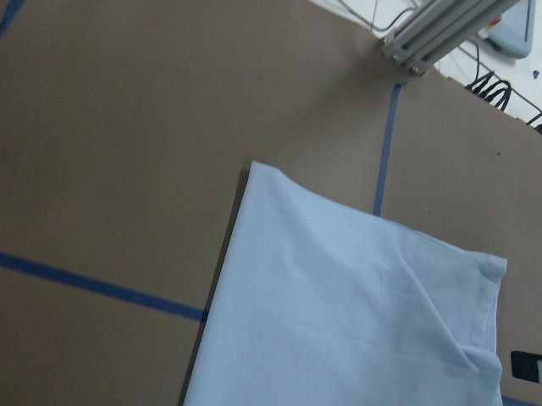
i need the depth for pixel (34, 288)
Roughly is fine.
29cm
i need the depth for pixel (358, 381)
Roughly is fine.
37cm
i need the depth for pixel (428, 128)
Roughly is fine.
51cm
